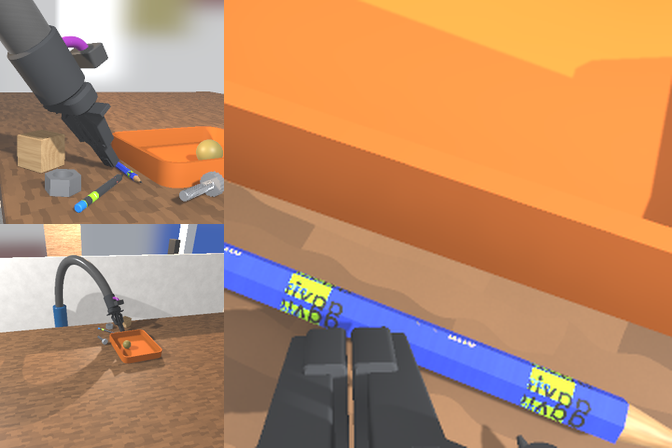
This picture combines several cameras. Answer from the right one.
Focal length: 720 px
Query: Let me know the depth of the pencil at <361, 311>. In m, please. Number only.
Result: 0.148
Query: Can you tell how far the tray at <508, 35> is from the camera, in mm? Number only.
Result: 196
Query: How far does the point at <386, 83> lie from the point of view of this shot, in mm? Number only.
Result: 183
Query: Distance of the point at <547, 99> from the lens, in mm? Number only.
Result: 188
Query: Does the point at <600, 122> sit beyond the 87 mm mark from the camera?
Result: Yes
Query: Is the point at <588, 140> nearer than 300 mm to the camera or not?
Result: Yes
